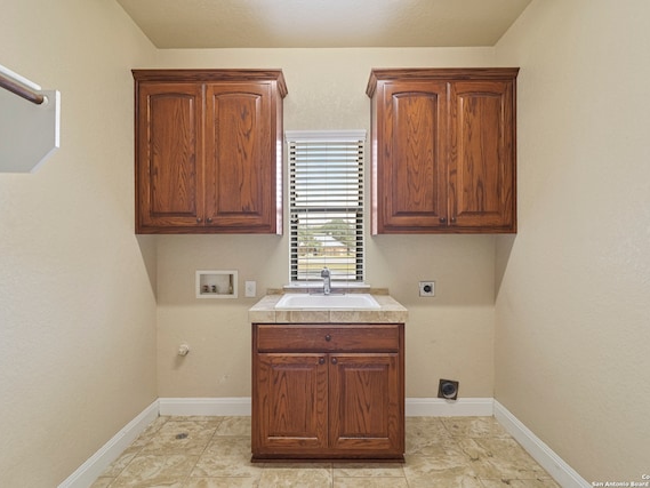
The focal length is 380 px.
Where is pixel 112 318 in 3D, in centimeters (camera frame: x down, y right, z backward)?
(44, -125, -223)

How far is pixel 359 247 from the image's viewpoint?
2.86 m

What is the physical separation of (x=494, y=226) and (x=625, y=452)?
4.40ft

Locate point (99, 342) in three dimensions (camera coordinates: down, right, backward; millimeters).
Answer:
(546, -1250, -2102)

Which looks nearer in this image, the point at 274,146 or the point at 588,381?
the point at 588,381

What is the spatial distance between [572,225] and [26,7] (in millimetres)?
2675

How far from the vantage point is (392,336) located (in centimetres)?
215

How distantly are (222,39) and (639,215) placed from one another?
8.75 feet

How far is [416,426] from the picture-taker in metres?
2.64

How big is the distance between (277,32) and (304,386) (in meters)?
2.31

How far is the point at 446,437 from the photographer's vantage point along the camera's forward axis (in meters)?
2.50

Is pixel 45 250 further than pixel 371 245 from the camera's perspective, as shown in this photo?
No

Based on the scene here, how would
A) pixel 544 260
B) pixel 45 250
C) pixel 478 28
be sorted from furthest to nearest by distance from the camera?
pixel 478 28, pixel 544 260, pixel 45 250

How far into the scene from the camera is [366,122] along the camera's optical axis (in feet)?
9.24

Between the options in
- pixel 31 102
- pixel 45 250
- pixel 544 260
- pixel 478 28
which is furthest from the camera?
pixel 478 28

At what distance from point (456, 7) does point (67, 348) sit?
288 centimetres

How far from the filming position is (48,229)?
1.71 m

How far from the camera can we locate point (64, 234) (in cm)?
182

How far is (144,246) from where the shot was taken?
2629 millimetres

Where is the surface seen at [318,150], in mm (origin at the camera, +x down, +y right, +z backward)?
(-699, -51, -2828)

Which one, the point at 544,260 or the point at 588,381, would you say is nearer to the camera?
the point at 588,381

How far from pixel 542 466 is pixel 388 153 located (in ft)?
6.69

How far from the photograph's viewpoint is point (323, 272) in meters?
2.70
